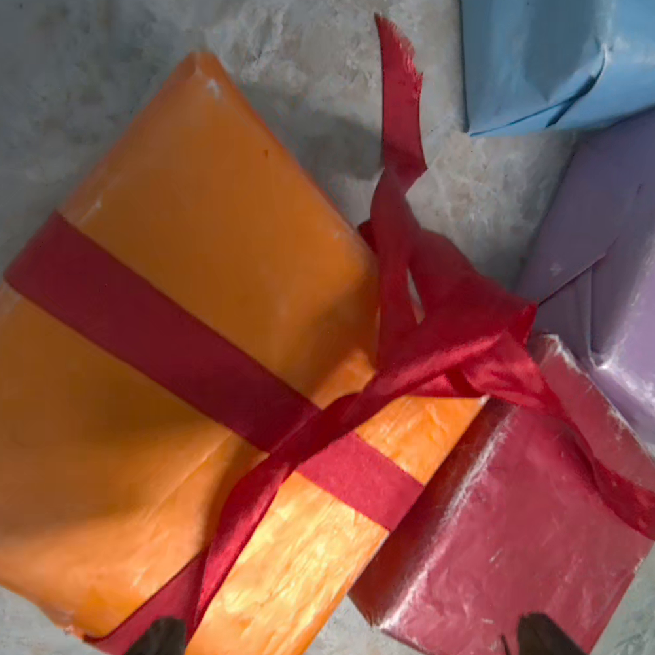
fingertip-to-light blue box at column 579, row 52 lateral offset: 9 centimetres to the right.
the orange box at column 38, row 464 ahead of fingertips along the gripper's pointing direction: 3 centimetres.
sideways and up-down fingertip shift to the orange box at column 38, row 464: 8 centimetres to the left and 2 centimetres up.
